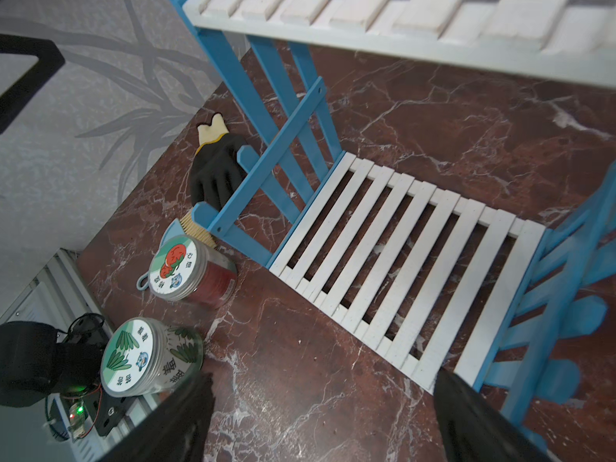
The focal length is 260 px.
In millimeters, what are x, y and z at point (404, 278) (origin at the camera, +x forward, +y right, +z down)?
(310, 117, 54)

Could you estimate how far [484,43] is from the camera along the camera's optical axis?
87mm

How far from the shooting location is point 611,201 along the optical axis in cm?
16.0

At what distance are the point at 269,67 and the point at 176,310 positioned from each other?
36.8 cm

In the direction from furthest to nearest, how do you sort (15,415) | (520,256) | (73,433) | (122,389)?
(15,415)
(73,433)
(122,389)
(520,256)

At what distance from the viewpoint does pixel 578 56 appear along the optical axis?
7.4 cm

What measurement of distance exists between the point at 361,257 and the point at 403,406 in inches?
6.35

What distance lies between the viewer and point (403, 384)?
286mm

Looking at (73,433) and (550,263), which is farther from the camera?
(73,433)

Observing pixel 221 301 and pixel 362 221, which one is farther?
pixel 221 301

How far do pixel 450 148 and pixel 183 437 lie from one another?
42.1 cm

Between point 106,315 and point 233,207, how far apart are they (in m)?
0.38

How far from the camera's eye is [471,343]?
262 mm

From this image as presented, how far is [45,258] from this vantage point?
0.61 meters

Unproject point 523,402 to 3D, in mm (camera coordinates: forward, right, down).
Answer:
(141, 122, 91)

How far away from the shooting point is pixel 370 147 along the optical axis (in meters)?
0.43

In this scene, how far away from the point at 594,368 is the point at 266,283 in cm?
37.8

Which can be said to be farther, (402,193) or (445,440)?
(402,193)

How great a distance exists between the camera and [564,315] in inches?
5.79

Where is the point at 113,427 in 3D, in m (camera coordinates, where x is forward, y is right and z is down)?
(0.392, -0.279, 0.265)

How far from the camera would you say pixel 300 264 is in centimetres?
36.9

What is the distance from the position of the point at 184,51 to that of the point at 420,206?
64.6 centimetres

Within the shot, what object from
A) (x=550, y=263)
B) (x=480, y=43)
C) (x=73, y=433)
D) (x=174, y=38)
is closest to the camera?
(x=480, y=43)
